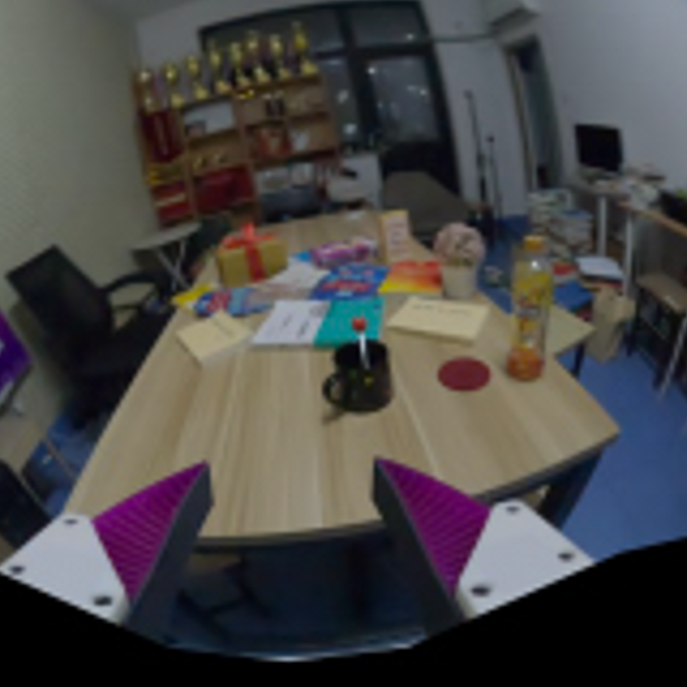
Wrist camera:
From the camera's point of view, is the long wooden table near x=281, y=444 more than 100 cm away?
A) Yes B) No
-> B) No
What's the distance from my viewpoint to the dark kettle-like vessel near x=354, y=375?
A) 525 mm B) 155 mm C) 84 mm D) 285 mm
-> A) 525 mm
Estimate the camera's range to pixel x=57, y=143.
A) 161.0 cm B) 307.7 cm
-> A) 161.0 cm
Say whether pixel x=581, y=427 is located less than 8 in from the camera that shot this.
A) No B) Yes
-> A) No
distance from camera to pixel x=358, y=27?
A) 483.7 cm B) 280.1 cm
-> B) 280.1 cm
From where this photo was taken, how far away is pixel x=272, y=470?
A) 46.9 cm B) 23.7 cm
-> A) 46.9 cm
